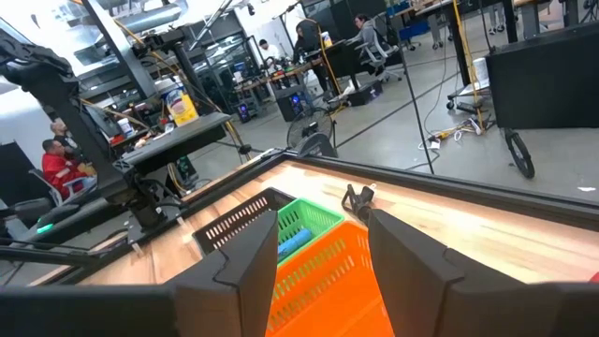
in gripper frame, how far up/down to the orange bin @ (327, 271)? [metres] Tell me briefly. It's 0.165 m down in the gripper's frame.
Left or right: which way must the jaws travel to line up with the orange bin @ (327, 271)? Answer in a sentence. Aligning the TCP with the orange bin @ (327, 271) requires a shift to the right.
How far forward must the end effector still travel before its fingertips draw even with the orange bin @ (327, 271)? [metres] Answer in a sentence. The axial distance from the jaws to the orange bin @ (327, 271) is 0.176 m.
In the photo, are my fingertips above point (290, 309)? Yes.
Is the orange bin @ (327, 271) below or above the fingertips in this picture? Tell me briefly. The orange bin @ (327, 271) appears below the fingertips in the picture.
